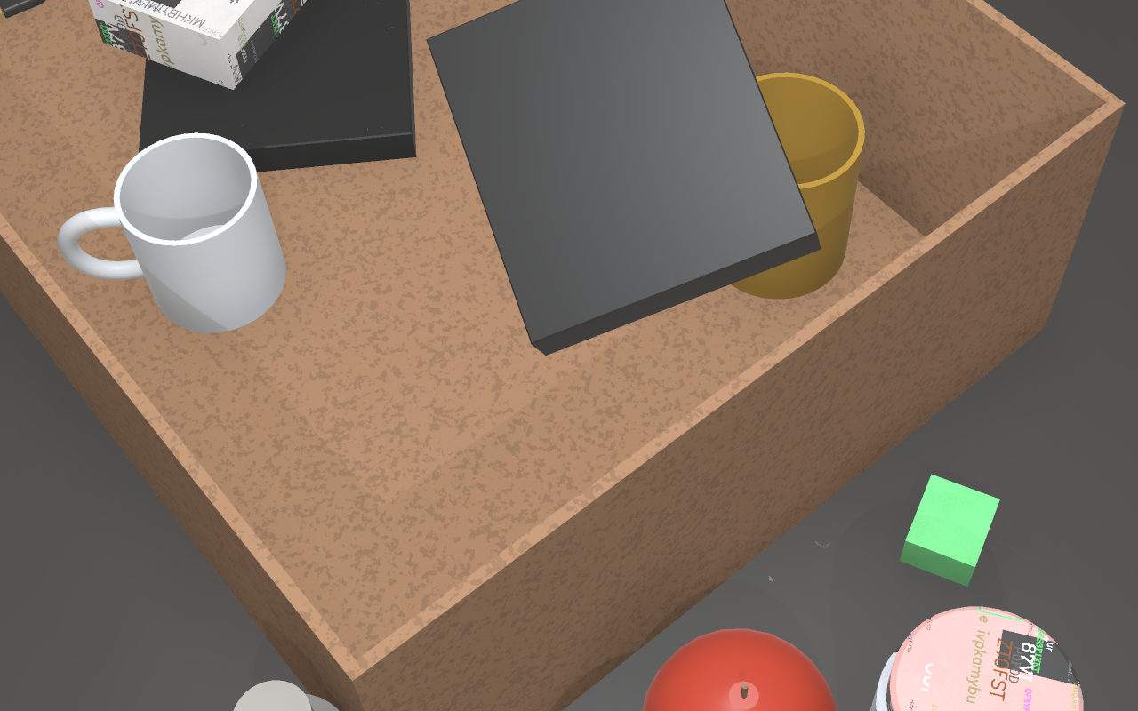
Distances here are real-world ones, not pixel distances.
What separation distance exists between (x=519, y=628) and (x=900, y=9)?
34.9 cm

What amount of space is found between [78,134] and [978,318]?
51.2 cm

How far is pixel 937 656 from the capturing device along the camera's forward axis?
0.599 meters

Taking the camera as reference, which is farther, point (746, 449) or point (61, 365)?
point (61, 365)

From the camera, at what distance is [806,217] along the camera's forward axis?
72.9cm

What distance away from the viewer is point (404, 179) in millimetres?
897

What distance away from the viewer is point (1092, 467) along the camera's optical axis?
78.5 centimetres

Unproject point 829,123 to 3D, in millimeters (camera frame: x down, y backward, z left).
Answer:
(-117, -818, -131)

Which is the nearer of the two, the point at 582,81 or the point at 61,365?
the point at 582,81

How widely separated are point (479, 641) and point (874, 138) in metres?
0.375

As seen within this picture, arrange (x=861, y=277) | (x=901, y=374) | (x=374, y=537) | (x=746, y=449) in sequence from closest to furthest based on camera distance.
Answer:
(x=746, y=449) < (x=901, y=374) < (x=374, y=537) < (x=861, y=277)

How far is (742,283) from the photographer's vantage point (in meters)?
0.841

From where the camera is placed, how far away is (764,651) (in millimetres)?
665

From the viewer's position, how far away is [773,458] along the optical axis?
2.271ft

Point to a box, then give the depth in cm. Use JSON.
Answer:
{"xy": [619, 157], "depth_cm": 75.2}

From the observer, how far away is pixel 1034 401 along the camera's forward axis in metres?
0.806

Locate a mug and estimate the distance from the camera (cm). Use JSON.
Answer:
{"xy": [187, 207], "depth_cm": 86.2}

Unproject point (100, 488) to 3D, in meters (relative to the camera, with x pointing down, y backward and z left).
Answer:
(0.066, -0.802, 0.232)

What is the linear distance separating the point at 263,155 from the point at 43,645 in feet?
0.952
